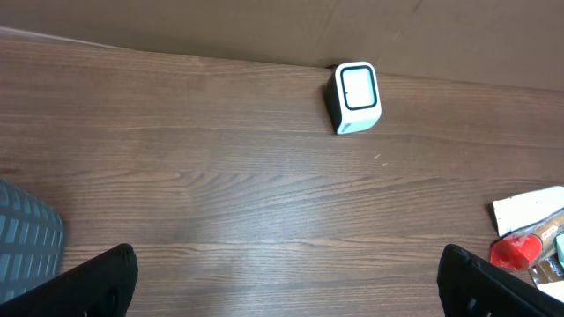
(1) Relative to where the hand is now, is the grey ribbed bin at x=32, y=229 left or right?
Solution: left
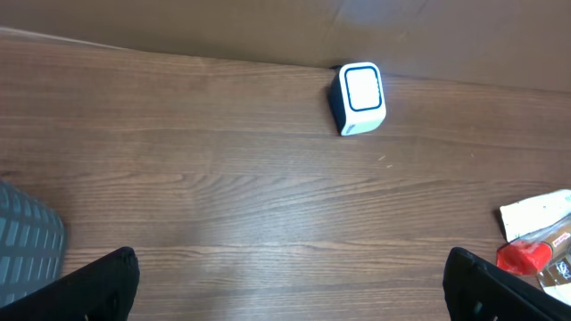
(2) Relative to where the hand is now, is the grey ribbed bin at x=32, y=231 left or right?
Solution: left
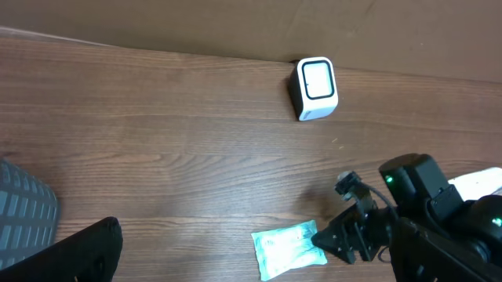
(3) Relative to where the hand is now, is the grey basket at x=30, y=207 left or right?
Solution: left
